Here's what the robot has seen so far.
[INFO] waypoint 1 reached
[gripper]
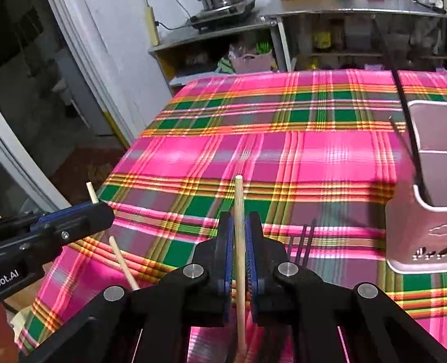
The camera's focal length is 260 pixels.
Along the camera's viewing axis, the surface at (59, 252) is 12 centimeters out.
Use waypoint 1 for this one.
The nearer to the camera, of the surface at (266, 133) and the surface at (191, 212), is the surface at (191, 212).
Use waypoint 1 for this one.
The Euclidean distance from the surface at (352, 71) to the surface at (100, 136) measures 213 centimeters.
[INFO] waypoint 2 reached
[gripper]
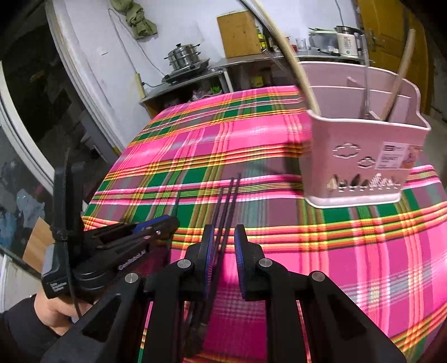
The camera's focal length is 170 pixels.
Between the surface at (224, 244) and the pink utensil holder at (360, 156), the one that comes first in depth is the pink utensil holder at (360, 156).
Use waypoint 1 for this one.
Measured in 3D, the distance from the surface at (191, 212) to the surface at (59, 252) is 23 centimeters.
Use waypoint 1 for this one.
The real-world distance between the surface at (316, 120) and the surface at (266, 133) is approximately 9 centimeters.
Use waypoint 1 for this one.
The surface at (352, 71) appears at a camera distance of 49 centimeters.
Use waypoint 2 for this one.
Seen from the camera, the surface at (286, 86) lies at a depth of 45 centimeters.
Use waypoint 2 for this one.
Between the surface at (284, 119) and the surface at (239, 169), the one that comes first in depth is the surface at (239, 169).
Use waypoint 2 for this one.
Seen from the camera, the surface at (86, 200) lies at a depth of 183 centimeters.
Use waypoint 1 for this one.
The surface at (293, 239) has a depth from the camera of 28 centimeters.
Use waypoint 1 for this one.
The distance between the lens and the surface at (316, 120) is 40 centimeters.
